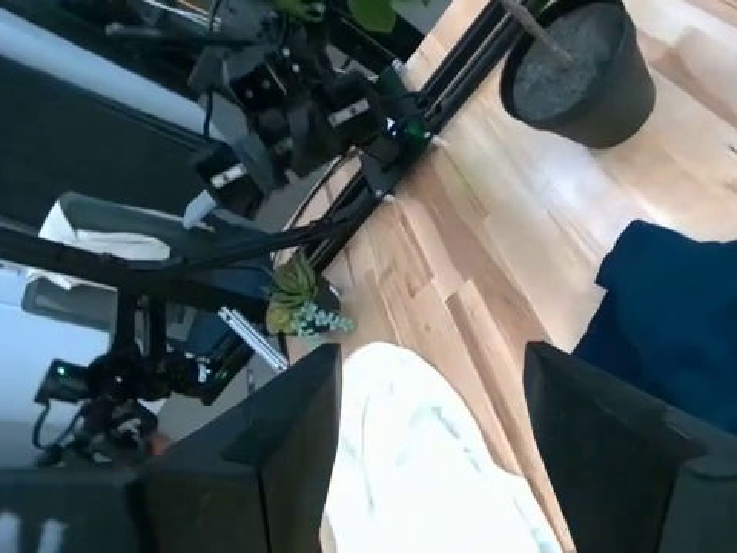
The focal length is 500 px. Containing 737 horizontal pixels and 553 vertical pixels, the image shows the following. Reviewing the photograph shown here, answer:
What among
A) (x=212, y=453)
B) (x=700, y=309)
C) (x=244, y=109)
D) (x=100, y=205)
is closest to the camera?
(x=212, y=453)

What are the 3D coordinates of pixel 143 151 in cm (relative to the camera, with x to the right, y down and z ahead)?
(-139.2, -77.7, 314.6)

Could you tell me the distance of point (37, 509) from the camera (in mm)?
36

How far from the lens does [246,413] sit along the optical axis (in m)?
0.07

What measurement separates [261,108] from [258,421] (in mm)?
437

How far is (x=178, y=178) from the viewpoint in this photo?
3230mm

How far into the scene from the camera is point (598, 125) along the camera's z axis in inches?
16.37

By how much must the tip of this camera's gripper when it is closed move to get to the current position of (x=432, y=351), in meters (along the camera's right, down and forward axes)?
(0.058, 0.067, 0.462)

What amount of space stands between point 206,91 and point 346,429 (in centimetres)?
40.1

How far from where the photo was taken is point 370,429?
56.6cm

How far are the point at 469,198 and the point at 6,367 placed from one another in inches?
129.97

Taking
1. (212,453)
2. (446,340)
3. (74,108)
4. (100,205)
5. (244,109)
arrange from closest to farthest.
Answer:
(212,453) → (244,109) → (446,340) → (100,205) → (74,108)

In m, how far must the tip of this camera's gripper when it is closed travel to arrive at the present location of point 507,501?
0.37

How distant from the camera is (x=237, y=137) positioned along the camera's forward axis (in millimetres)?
458

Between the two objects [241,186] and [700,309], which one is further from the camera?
[241,186]

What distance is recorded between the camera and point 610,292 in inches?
16.43

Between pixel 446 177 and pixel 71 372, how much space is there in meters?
0.69

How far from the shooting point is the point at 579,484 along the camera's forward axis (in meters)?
0.08

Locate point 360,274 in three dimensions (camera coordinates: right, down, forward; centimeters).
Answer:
(-1.1, -0.3, 72.4)

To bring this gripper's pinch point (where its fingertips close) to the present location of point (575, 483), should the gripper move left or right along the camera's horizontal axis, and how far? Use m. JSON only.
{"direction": "right", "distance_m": 0.019}

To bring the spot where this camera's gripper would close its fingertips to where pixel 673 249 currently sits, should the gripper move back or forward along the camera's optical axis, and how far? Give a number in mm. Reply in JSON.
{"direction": "forward", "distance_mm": 250}

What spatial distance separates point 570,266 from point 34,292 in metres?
1.75

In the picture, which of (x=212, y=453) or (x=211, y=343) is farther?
(x=211, y=343)

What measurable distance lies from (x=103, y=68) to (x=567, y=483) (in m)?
3.67

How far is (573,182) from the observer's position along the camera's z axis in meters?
0.48

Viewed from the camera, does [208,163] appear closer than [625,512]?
No

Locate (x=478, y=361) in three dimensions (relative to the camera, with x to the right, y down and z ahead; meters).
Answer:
(0.115, 0.089, 0.514)
